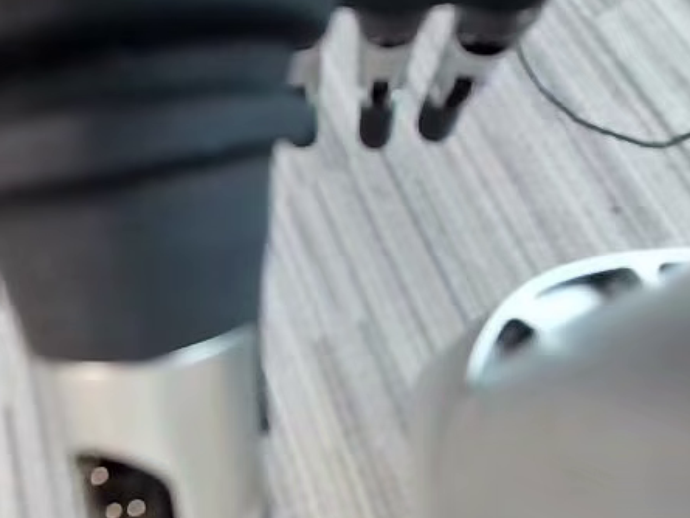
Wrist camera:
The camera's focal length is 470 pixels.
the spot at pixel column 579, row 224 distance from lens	550mm
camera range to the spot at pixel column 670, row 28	560mm
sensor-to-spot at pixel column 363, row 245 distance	623mm
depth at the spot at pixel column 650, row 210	532mm
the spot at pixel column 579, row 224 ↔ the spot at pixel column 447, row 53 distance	506mm
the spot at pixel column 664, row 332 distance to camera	148mm
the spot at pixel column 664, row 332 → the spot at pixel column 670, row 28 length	572mm
